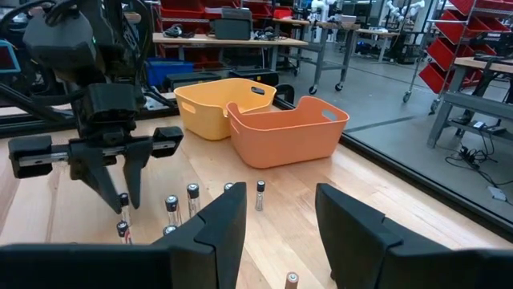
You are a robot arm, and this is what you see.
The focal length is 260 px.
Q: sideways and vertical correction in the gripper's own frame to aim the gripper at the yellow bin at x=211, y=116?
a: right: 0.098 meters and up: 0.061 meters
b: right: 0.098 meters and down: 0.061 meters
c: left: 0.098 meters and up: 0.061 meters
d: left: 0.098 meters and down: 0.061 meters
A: d
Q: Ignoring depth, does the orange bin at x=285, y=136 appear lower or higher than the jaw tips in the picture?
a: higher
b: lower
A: a
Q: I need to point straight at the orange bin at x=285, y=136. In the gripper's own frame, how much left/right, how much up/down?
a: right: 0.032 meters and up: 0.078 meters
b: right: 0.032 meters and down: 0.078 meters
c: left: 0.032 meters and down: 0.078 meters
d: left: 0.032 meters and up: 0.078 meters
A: b
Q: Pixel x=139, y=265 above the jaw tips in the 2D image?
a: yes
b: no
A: b
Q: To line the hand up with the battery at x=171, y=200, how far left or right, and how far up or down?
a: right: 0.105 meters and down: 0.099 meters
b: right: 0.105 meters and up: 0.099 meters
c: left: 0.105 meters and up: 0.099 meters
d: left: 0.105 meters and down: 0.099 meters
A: d
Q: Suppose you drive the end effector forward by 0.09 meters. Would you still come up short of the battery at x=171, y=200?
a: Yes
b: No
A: a
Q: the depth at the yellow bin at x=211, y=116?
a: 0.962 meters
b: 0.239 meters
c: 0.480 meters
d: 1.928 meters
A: c
